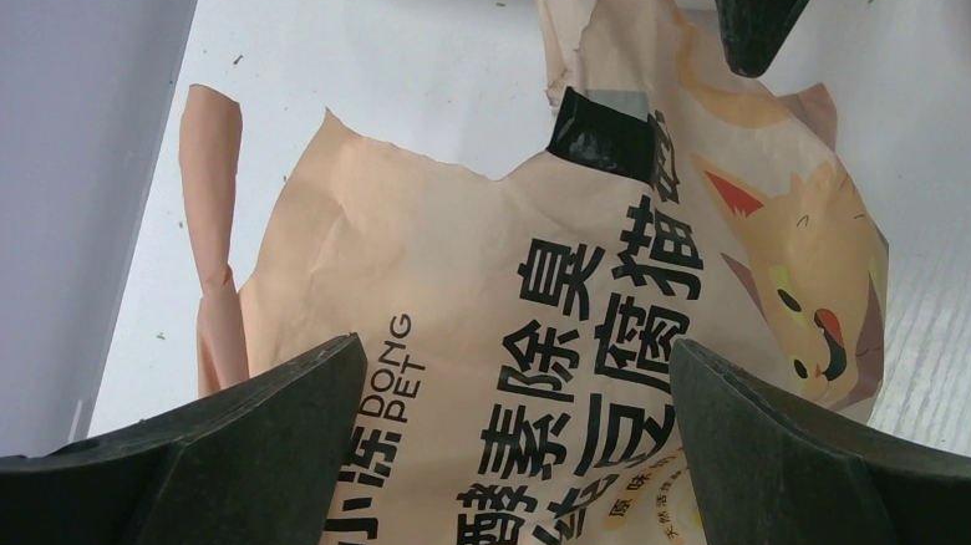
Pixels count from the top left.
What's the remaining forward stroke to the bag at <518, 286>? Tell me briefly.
0.4 inches ahead.
